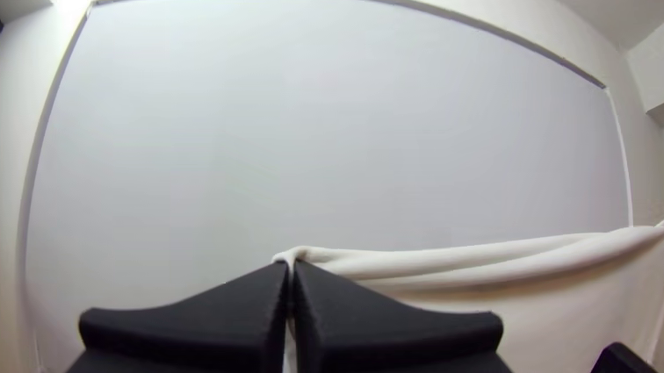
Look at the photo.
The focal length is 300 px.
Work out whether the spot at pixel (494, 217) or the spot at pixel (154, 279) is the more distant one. The spot at pixel (494, 217)
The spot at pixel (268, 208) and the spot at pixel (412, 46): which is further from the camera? The spot at pixel (412, 46)
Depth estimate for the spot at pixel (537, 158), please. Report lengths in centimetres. Around 64.8 centimeters
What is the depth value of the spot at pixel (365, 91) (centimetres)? Around 62.0 centimeters
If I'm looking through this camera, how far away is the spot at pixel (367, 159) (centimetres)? Around 59.6 centimeters
